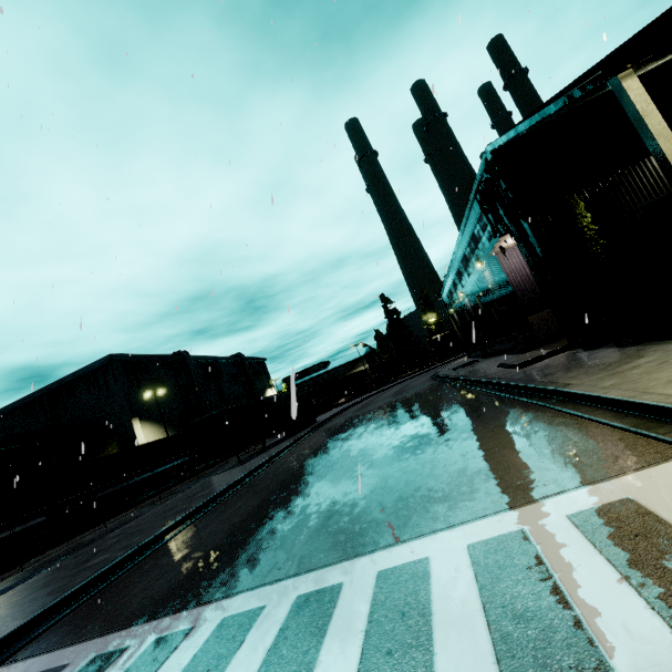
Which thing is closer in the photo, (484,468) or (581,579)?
(581,579)

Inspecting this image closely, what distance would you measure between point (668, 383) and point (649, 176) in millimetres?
9968

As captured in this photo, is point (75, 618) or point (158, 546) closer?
point (75, 618)

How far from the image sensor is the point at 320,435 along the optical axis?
75.7 feet

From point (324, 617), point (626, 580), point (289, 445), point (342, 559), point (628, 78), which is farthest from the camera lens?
point (289, 445)

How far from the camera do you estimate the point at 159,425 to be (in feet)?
143

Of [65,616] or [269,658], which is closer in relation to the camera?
[269,658]

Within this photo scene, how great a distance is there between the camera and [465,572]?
3398mm

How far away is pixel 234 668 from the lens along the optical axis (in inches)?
133

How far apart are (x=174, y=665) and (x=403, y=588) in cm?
266

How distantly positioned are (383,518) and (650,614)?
142 inches

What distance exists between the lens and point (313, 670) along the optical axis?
2933mm

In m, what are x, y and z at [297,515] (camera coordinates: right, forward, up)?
(-0.82, 7.48, -3.82)

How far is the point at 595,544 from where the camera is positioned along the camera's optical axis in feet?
10.1

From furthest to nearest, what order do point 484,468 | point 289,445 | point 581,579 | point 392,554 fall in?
point 289,445
point 484,468
point 392,554
point 581,579

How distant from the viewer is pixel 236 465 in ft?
75.7

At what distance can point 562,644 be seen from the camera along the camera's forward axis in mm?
2288

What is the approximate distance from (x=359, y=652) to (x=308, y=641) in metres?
0.65

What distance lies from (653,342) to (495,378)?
564cm

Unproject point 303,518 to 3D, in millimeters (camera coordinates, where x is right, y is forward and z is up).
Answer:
(-644, 7069, -3676)

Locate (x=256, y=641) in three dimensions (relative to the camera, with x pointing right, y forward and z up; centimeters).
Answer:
(-83, 365, -318)

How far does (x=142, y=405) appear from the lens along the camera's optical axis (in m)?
42.4

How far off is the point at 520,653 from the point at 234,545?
625cm
